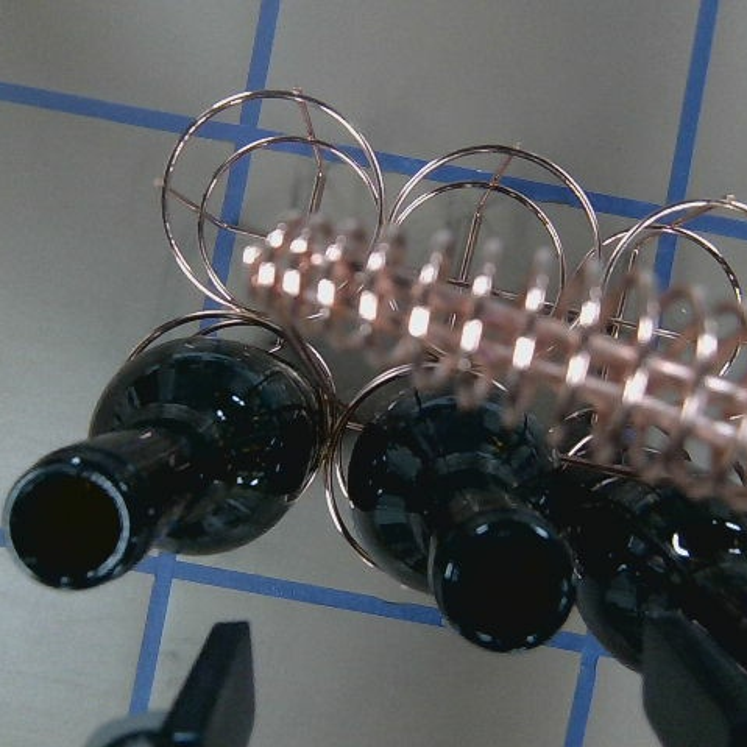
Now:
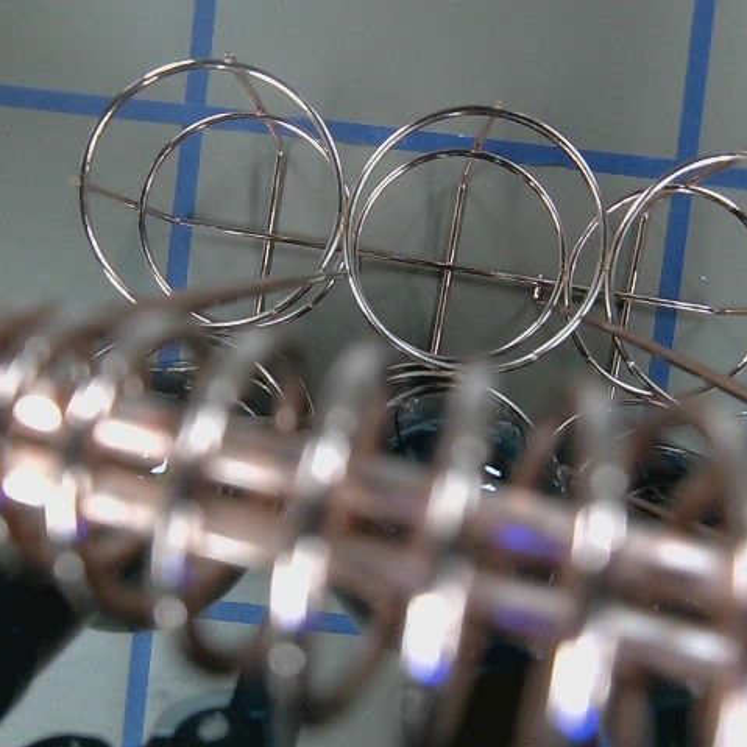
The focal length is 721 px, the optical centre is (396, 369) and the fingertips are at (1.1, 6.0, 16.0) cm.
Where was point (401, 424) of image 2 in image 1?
[421, 400]
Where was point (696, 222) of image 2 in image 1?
[679, 260]
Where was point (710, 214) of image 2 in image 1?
[691, 253]
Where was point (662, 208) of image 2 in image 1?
[650, 246]
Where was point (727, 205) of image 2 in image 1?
[705, 245]
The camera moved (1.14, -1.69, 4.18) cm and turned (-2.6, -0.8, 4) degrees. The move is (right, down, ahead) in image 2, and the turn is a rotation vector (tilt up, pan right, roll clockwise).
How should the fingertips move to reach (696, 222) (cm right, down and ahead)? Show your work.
Same point in image 1: (679, 260)
Lens distortion: small, but the parallax is too slight for a reliable depth
Estimated depth ≈ 34.4 cm
Right of the camera = (x − centre x) × depth ÷ focal length = (696 − 396) × 34.4 ÷ 721 = 14.3 cm
Down from the camera = (y − centre y) × depth ÷ focal length = (222 − 369) × 34.4 ÷ 721 = -7.0 cm
From the fingertips = (right, down, depth) − fingertips = (14.3, -7.0, 34.4) − (1.1, 6.0, 16.0) = (13.2, -13.0, 18.4) cm
Between the fingers? no
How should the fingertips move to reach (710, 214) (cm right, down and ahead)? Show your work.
Same point in image 1: (691, 253)
Lens distortion: small, but the parallax is too slight for a reliable depth
Estimated depth ≈ 34.4 cm
Right of the camera = (x − centre x) × depth ÷ focal length = (710 − 396) × 34.4 ÷ 721 = 15.0 cm
Down from the camera = (y − centre y) × depth ÷ focal length = (214 − 369) × 34.4 ÷ 721 = -7.4 cm
From the fingertips = (right, down, depth) − fingertips = (15.0, -7.4, 34.4) − (1.1, 6.0, 16.0) = (13.9, -13.4, 18.4) cm
Between the fingers? no
